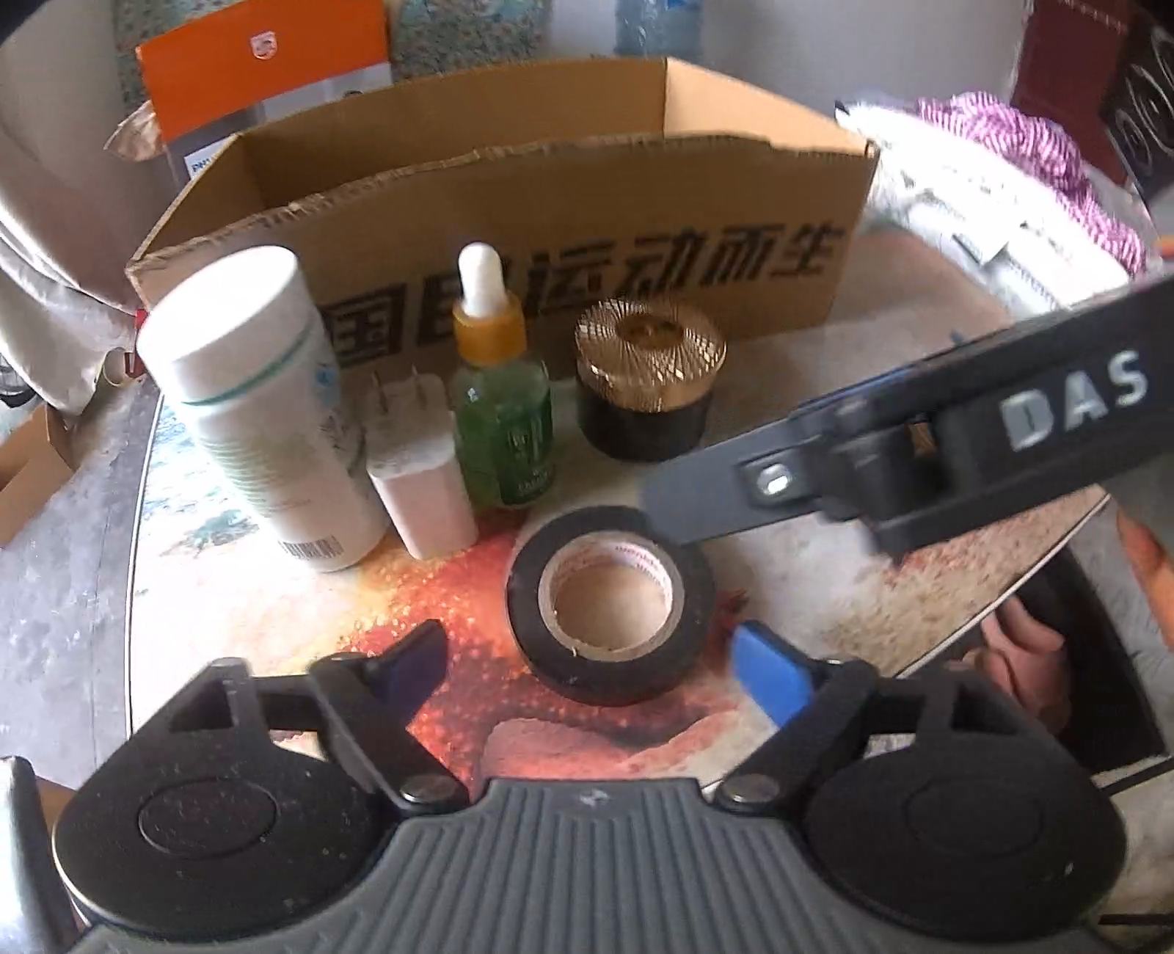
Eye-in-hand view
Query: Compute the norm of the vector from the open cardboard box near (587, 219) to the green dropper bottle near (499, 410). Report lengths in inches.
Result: Approx. 3.3 inches
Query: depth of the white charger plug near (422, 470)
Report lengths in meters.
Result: Approx. 0.163 meters
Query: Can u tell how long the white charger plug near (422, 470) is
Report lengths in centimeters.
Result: Approx. 6.5 centimeters
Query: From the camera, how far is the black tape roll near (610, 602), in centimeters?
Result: Approx. 18.2 centimeters
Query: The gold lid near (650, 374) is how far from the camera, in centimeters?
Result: Approx. 19.3 centimeters
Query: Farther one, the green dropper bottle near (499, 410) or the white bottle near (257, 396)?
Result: The green dropper bottle
